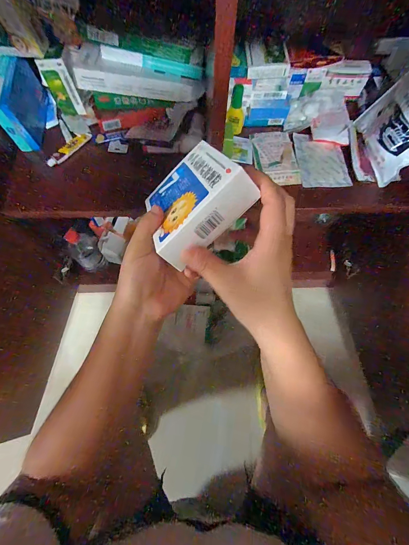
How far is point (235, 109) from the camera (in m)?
0.515
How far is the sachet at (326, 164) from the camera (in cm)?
54.8
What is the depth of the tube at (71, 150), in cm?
54.0
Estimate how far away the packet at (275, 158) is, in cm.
54.7
